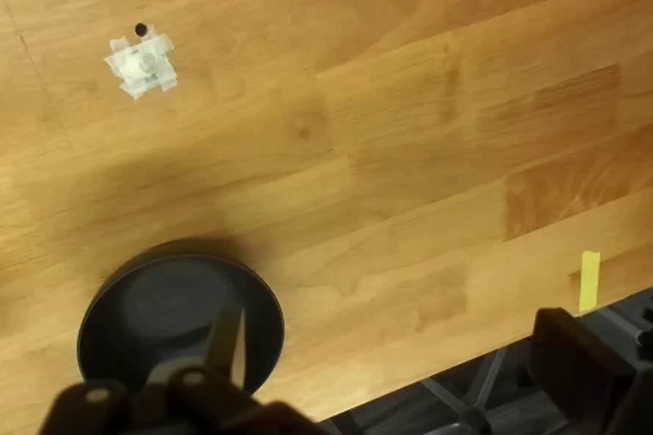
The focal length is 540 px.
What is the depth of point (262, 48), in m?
0.420
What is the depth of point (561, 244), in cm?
59.6
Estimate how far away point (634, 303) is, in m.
0.953
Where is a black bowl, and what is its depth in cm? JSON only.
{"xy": [159, 300], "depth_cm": 49.3}
